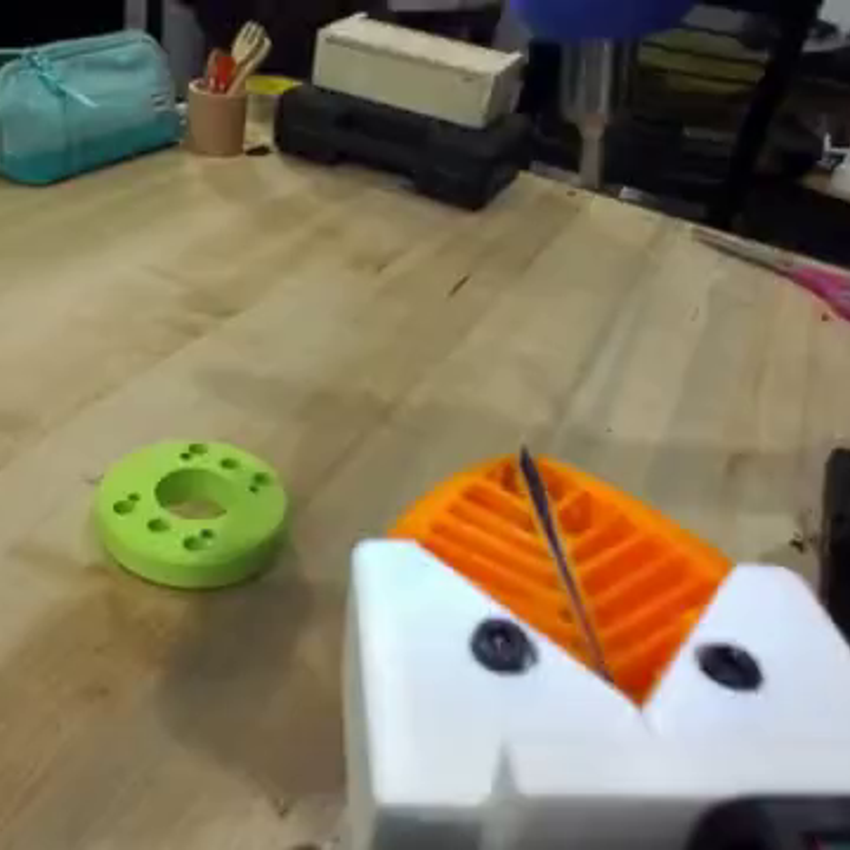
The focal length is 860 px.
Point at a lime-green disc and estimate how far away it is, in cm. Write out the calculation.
Position in the image: (192, 504)
Edges: (95, 514), (284, 514)
Apparent size = 284 - 95 = 189 px
True size ~ 8.6 cm
Depth = focal length * true size / apparent size = 860 * 8.6 / 189 = 39.1 cm
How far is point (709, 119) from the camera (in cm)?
152.7
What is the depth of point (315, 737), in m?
0.332
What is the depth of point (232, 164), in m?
0.848
